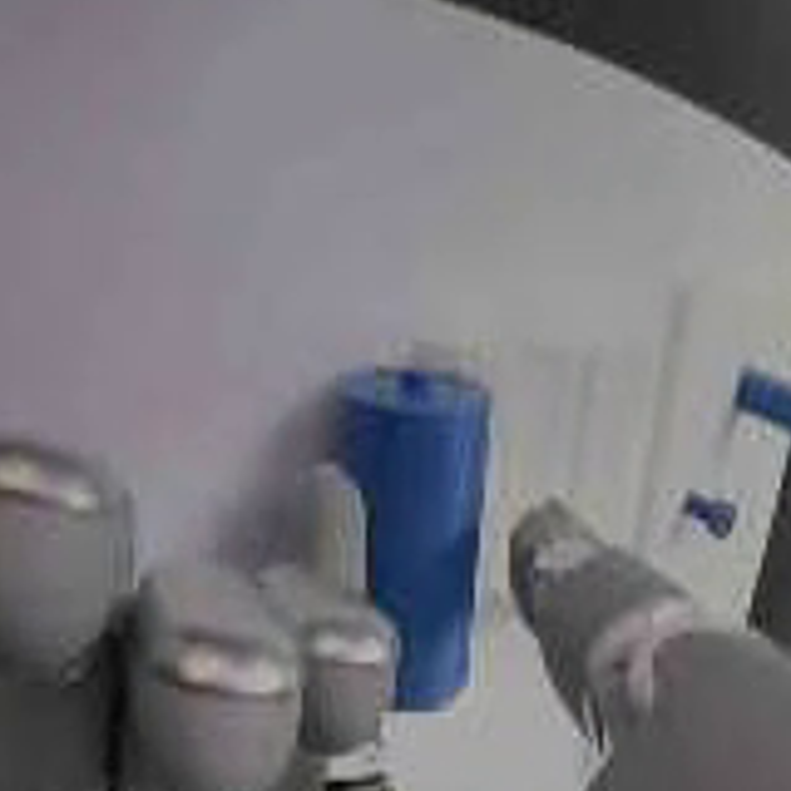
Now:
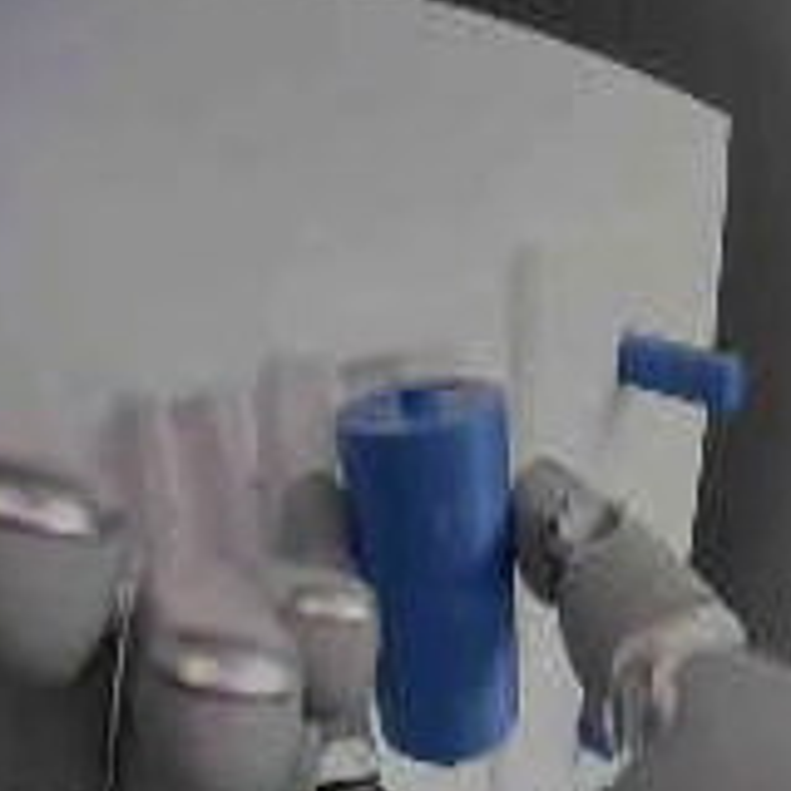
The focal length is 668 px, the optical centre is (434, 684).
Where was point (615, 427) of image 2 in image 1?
[728, 449]
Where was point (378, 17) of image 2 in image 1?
[604, 85]
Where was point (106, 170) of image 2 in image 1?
[415, 166]
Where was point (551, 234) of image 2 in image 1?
[697, 278]
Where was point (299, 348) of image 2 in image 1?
[521, 338]
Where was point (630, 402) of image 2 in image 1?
[734, 427]
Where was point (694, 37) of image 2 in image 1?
out of view
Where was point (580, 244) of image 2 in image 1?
[717, 290]
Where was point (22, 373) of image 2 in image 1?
[335, 309]
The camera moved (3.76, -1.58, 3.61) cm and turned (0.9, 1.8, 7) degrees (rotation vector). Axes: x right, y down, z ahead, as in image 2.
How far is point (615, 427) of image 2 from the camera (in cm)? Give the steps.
Match in image 1: (728, 449)
Lens distortion: too large to triangulate
Estimated depth ≈ 23.3 cm
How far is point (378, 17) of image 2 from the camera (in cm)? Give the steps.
Match in image 1: (604, 85)
Lens distortion: too large to triangulate
Estimated depth ≈ 11.8 cm
